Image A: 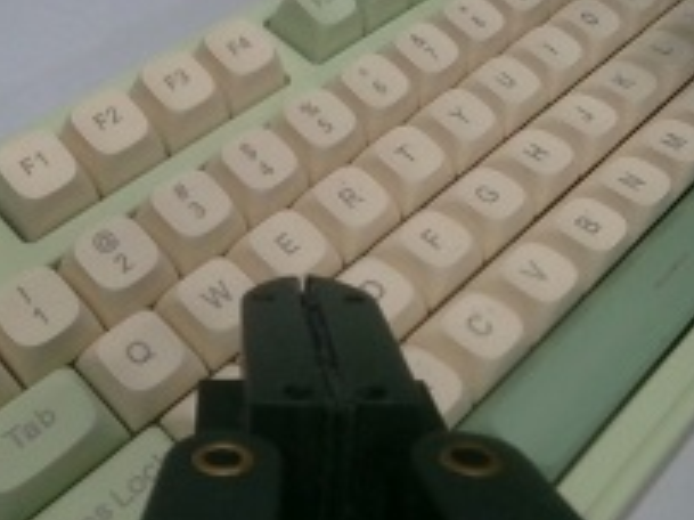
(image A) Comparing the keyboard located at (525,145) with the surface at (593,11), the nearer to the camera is the keyboard located at (525,145).
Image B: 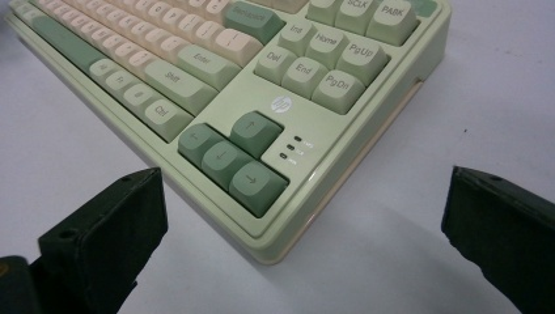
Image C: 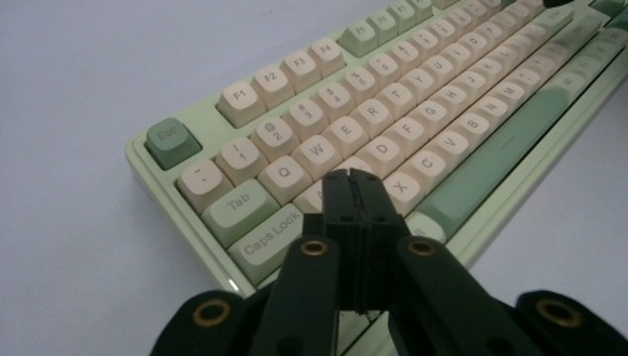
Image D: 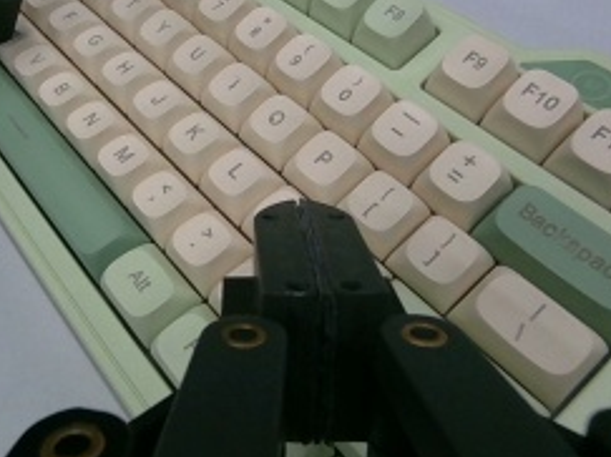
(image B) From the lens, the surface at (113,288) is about 7 cm away.
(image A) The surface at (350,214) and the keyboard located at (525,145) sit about 5 cm from each other.
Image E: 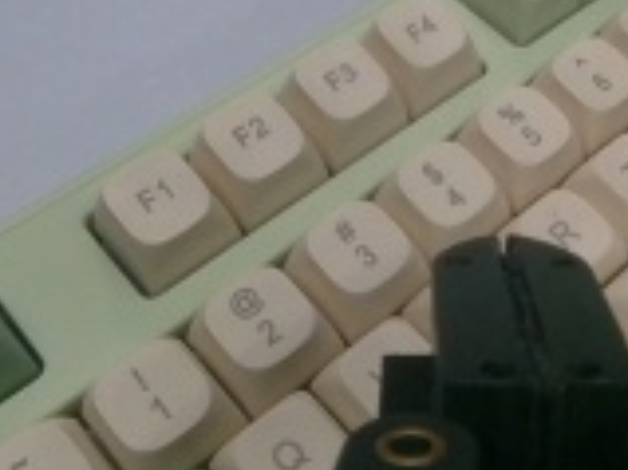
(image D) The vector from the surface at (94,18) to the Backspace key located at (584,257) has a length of 17 cm.
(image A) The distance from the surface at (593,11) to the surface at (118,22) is 13 cm.
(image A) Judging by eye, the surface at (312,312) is 9 cm from the camera.
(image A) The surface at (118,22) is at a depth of 22 cm.
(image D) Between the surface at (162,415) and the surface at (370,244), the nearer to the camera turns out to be the surface at (162,415).
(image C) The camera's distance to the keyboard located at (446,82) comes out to 18 cm.
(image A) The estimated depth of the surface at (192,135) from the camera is 16 cm.
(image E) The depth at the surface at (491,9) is 16 cm.
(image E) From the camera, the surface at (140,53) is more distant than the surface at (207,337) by 8 cm.
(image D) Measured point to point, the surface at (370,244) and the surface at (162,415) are 8 cm apart.
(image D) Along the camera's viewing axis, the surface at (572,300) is 12 cm out.
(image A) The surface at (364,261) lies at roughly 15 cm from the camera.
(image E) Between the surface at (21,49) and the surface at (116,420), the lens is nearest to the surface at (116,420).
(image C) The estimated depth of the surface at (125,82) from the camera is 21 cm.
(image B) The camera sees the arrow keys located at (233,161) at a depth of 12 cm.
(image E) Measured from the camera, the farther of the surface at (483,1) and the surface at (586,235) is the surface at (483,1).
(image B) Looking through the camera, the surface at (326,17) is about 15 cm away.
